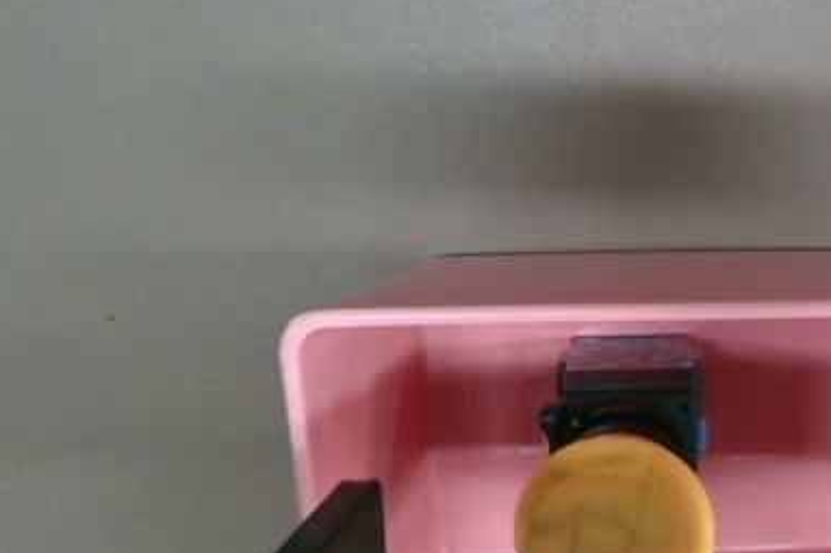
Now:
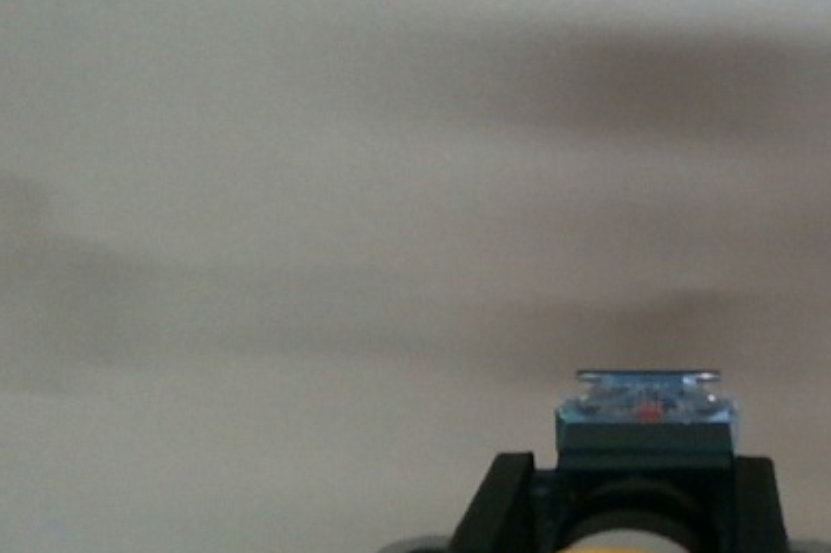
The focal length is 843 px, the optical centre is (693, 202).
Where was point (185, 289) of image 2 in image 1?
out of view
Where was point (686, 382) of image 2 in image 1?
moved
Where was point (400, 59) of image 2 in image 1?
out of view
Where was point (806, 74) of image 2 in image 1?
[15, 365]
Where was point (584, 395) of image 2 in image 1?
moved
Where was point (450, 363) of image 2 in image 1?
out of view
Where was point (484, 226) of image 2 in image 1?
out of view
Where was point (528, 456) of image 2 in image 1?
on the gripper
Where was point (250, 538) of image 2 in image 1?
out of view
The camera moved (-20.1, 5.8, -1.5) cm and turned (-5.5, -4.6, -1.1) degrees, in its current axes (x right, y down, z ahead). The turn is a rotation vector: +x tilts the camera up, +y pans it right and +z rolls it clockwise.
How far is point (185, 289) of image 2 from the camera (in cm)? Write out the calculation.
Same point in image 1: out of view, so can't triangulate
Depth ≈ 27.8 cm
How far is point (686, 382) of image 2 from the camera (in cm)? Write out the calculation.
Same point in image 1: it moved, so can't triangulate
Depth ≈ 17.9 cm
